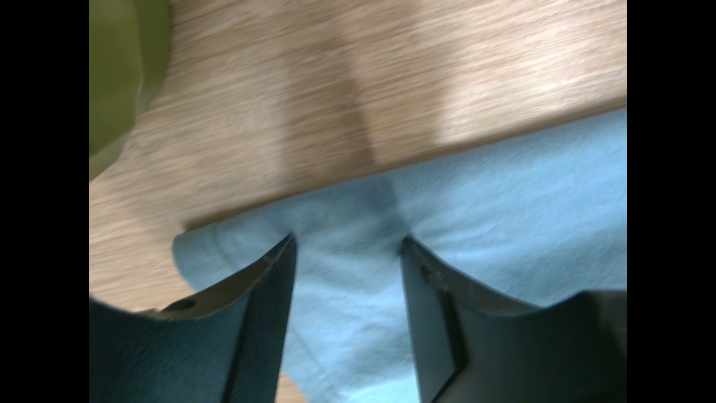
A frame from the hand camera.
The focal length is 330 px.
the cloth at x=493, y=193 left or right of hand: right
